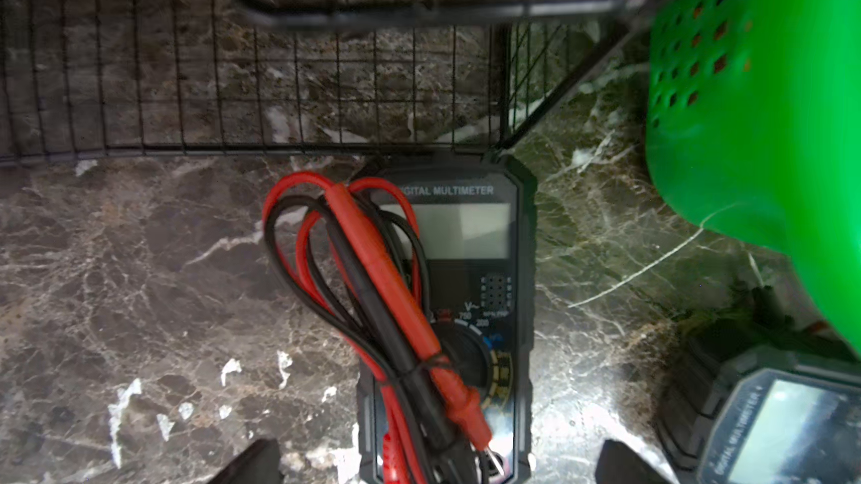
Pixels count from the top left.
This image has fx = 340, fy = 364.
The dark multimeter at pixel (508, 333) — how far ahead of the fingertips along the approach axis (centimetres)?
3.5 cm

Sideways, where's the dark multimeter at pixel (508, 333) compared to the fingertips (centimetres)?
2.5 cm to the right

